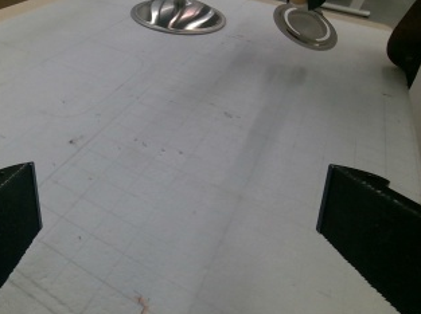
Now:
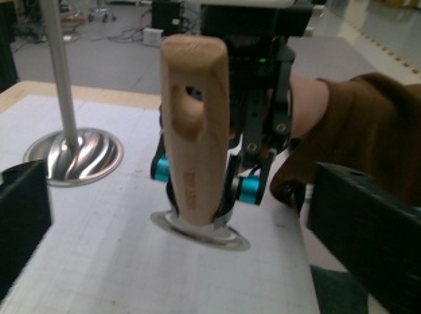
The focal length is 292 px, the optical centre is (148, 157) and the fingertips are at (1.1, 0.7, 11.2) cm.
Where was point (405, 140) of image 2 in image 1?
out of view
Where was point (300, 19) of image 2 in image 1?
out of view
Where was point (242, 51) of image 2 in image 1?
out of view
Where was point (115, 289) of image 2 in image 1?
[213, 97]
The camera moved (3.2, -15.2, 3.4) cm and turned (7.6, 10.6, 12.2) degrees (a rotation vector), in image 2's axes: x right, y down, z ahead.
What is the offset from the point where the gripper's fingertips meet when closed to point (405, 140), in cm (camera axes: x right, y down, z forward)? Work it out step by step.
Match in image 1: out of view, so can't triangulate
Estimated depth ≈ 25.4 cm
Right of the camera ≈ 22.6 cm
Down from the camera ≈ -1.5 cm
Offset = (right, down, depth) - fingertips = (22.6, -1.5, 25.4) - (1.1, 0.7, 11.2) = (21.5, -2.2, 14.2) cm
Is that point where the fingertips would close? no
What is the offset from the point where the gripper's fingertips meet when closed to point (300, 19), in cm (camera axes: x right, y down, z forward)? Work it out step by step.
Match in image 1: out of view, so can't triangulate
Estimated depth ≈ 16.4 cm
Right of the camera = (x - centre x) * depth / focal length = (300 - 148) * 16.4 / 292 = 8.5 cm
Down from the camera = (y - centre y) * depth / focal length = (19 - 157) * 16.4 / 292 = -7.8 cm
Offset = (right, down, depth) - fingertips = (8.5, -7.8, 16.4) - (1.1, 0.7, 11.2) = (7.4, -8.5, 5.2) cm
Is that point where the fingertips would close? no
